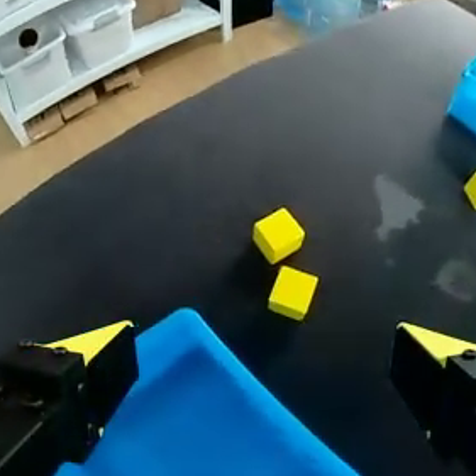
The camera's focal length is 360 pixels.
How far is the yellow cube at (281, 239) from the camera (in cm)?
29.5
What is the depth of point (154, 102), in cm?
144.0
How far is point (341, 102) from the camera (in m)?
0.42
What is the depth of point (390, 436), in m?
0.22
